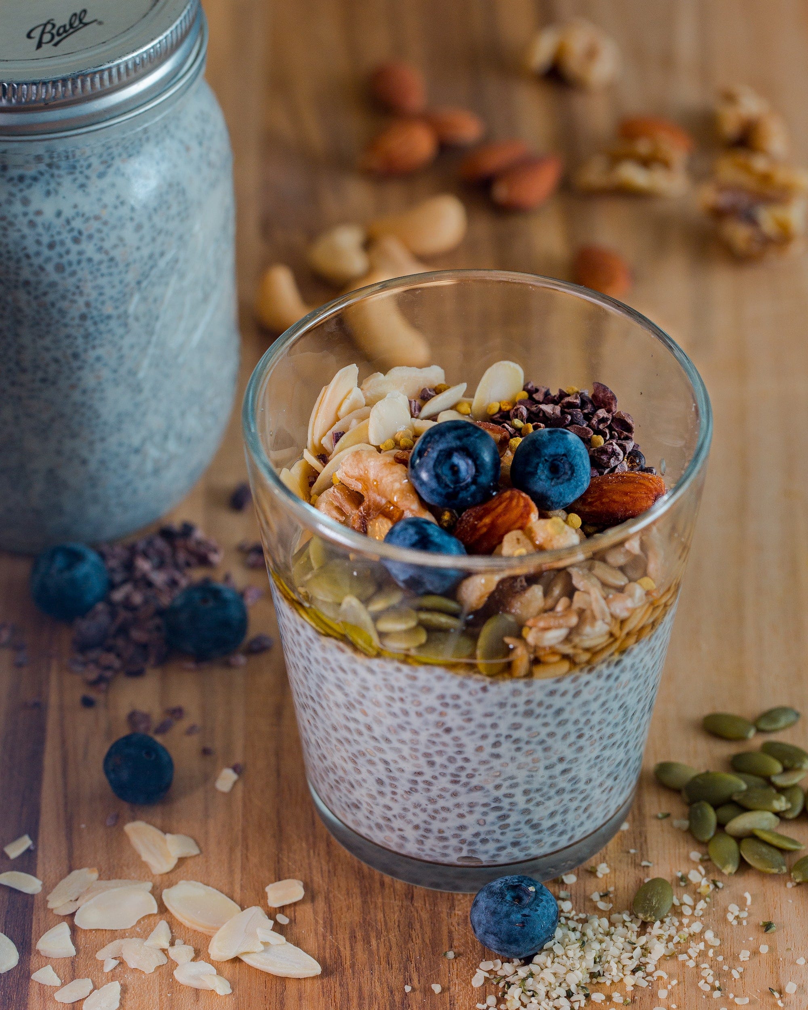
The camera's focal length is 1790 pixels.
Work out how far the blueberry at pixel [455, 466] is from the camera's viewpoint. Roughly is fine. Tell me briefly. 314 mm from the camera.
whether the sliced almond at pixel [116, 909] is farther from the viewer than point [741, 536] no
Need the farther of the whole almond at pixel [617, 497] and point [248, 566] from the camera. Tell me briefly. The more distant is point [248, 566].
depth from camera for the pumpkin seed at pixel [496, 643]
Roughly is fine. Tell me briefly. It's about 303 mm away.
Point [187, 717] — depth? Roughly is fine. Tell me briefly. Depth: 388 mm.
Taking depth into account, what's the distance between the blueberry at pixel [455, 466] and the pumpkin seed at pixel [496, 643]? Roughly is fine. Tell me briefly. Best guess: 33 mm.
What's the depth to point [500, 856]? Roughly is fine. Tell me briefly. About 344 mm from the camera.
